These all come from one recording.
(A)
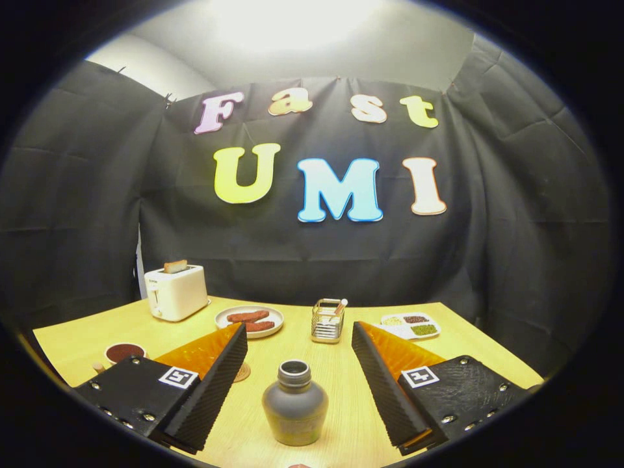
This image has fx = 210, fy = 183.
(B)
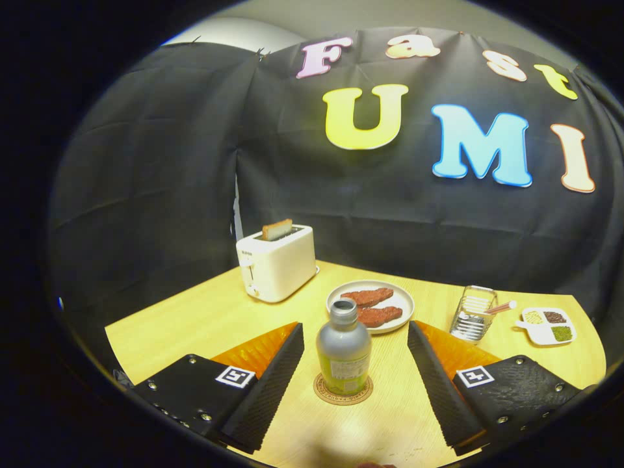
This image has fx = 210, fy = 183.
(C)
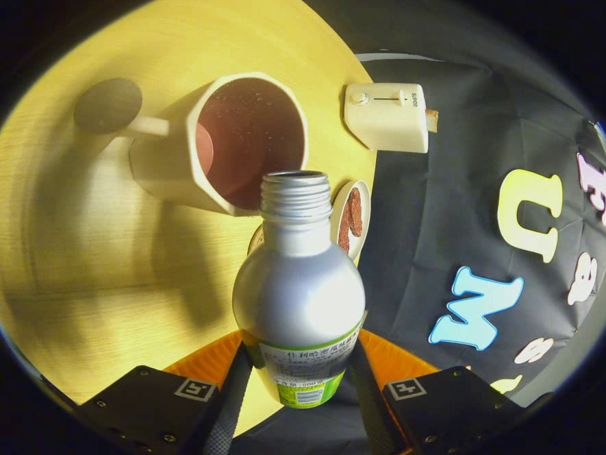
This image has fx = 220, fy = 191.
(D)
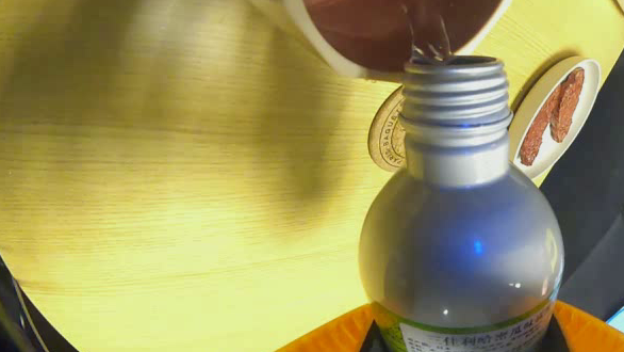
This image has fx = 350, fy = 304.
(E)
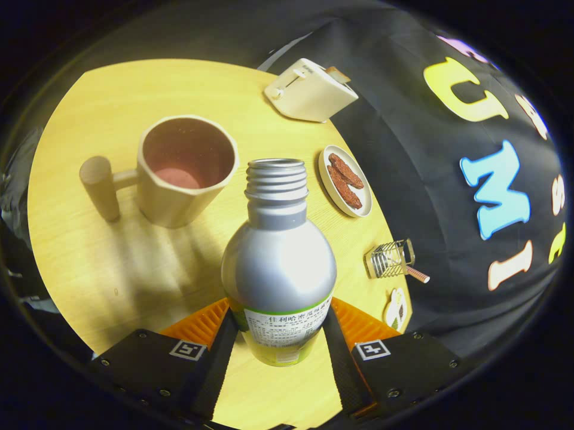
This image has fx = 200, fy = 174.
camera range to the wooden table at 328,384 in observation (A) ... 27.1 centimeters
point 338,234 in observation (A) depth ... 80.7 centimeters
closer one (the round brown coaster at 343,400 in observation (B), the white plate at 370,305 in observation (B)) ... the round brown coaster
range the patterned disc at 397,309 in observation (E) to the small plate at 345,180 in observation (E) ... 42.3 centimeters
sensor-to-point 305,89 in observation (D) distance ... 21.3 centimeters
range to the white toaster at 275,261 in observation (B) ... 50.2 centimeters
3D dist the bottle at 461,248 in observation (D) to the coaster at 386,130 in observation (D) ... 19.0 centimeters
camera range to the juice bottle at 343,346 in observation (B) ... 17.5 centimeters
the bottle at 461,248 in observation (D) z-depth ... 7.5 centimeters
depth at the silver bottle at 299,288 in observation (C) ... 8.0 centimeters
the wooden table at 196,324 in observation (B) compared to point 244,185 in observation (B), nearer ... the wooden table at 196,324 in observation (B)
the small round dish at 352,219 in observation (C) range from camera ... 47.9 centimeters
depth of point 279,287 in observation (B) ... 50.8 centimeters
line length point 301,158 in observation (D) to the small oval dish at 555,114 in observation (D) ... 33.7 centimeters
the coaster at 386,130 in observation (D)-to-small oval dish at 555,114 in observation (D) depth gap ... 10.0 centimeters
